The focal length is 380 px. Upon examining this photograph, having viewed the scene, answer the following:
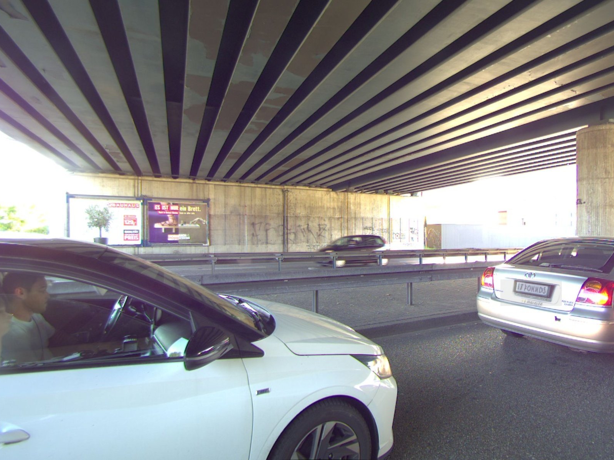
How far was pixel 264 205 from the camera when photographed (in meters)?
27.0

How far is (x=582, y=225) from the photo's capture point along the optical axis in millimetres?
11939

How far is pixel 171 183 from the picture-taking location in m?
24.2

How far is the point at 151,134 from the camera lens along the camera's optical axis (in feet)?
50.0

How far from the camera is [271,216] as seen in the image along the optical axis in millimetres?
27325

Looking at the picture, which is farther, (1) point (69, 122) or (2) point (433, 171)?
(2) point (433, 171)

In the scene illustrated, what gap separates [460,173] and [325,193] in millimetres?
9949

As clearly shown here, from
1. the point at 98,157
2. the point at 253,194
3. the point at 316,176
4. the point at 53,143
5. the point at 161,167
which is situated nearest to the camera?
the point at 53,143

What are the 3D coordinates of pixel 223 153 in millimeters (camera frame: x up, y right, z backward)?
(3579, -4047, -18813)

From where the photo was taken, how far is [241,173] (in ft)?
88.7

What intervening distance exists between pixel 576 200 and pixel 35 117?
1924cm

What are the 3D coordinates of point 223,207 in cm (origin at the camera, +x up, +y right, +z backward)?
(142, -560, -2573)

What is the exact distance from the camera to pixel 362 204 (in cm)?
3094

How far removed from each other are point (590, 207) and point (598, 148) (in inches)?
72.1

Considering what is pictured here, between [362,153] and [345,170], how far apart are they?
213 inches

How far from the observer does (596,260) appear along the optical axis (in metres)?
4.10

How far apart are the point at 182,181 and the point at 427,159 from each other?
15.1 m

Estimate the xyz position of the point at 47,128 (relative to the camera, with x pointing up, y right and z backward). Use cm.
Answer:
(364, -965, -1471)

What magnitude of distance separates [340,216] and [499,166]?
12075mm

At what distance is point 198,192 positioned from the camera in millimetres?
24968

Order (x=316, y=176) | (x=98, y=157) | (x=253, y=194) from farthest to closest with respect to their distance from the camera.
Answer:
(x=316, y=176)
(x=253, y=194)
(x=98, y=157)

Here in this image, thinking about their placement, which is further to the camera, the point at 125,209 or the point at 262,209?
the point at 262,209

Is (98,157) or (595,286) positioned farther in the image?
(98,157)
